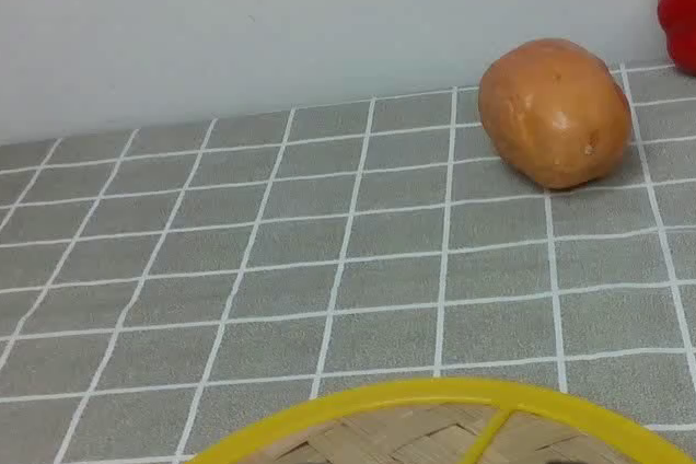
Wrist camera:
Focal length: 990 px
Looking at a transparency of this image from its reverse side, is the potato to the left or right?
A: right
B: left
B
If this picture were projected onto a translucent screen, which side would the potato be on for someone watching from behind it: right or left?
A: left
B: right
A
